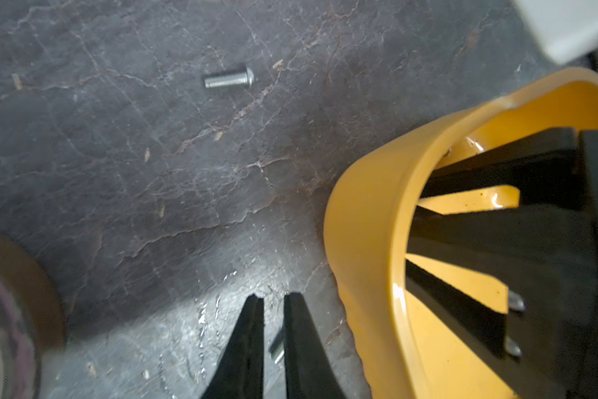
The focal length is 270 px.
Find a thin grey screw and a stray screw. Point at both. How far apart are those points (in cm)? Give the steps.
Thin grey screw: at (241, 77), depth ~ 13.4 cm
Stray screw: at (516, 304), depth ~ 8.4 cm
Difference in the image plane ~ 12.4 cm
Depth difference = 13.4 - 8.4 = 5.0 cm
Straight-line distance = sqrt(difference in the image plane**2 + depth difference**2) = sqrt(12.4**2 + 5.0**2) = 13.4 cm
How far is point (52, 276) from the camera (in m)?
0.11
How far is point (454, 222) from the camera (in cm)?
9.9
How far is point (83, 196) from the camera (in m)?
0.11
